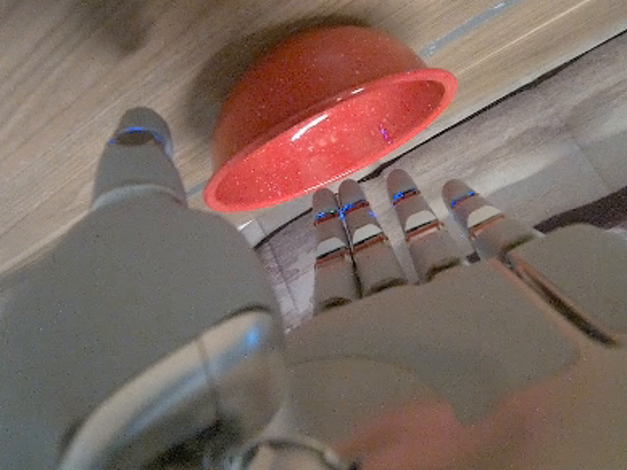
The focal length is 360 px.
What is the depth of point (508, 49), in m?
0.357
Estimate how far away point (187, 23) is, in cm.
15.1
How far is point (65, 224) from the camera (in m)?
0.295
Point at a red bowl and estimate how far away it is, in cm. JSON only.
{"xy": [337, 94], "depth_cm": 14.6}
